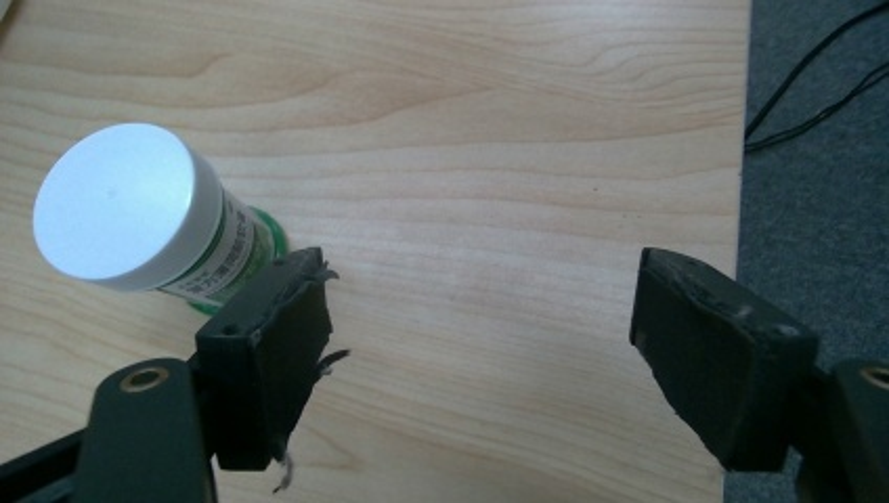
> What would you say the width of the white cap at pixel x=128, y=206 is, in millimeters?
39mm wide.
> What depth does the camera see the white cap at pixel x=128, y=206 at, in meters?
Roughly 0.11m from the viewpoint.
